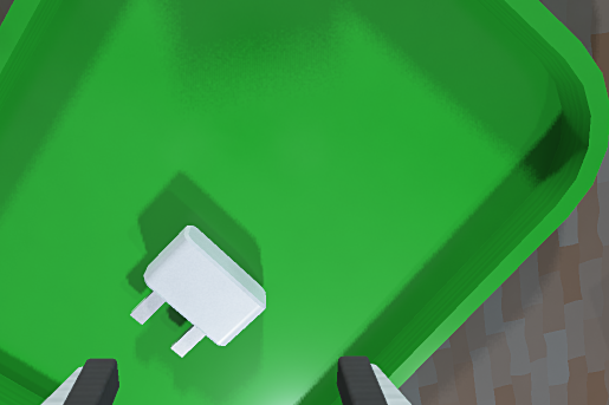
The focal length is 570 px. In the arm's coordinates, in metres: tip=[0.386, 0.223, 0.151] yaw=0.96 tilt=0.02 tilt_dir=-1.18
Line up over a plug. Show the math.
Plug: at (201, 291)
Where the gripper would land: (238, 235)
Error right in the image ≈ -0.014 m
Error up in the image ≈ -0.017 m
Image right, in the arm's axes = (cos(yaw), sin(yaw)) = (cos(0.96), sin(0.96)) = (0.574, 0.819)
Image up, in the arm's axes = (-sin(yaw), cos(yaw)) = (-0.819, 0.574)
Move = error right × image right + error up × image up = -0.014 × (0.574, 0.819) + (-0.017) × (-0.819, 0.574) = (0.006, -0.021) m
Goal = tip + move = (0.386, 0.223) + (0.006, -0.021) = (0.392, 0.202) m
Distance to move = √(0.006² + (-0.021)²) = 0.022 m
Lined up already (within 0.02 m)? 0.022 ≥ 0.02, so no
